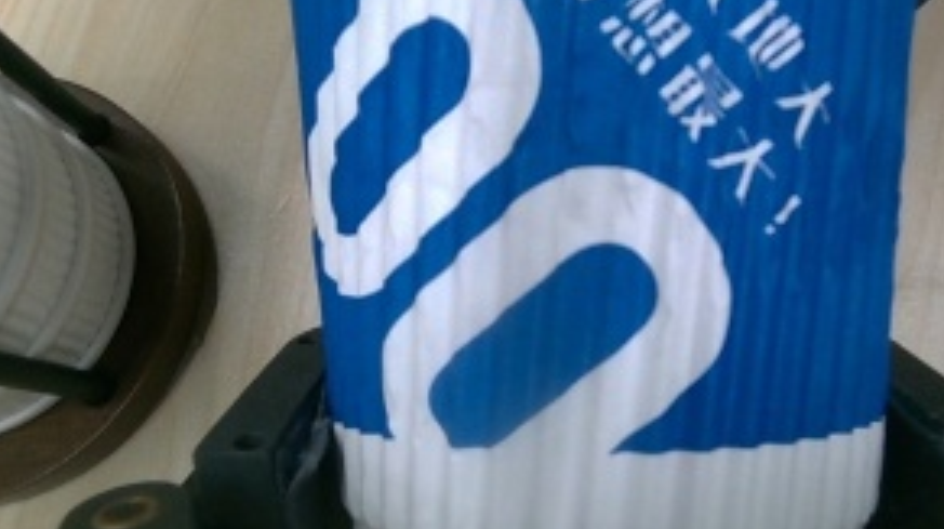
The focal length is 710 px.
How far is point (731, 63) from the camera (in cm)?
5.1
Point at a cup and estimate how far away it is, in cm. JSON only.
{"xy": [605, 102], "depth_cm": 5.1}
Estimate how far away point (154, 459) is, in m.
0.164
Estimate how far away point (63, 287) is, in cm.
14.2
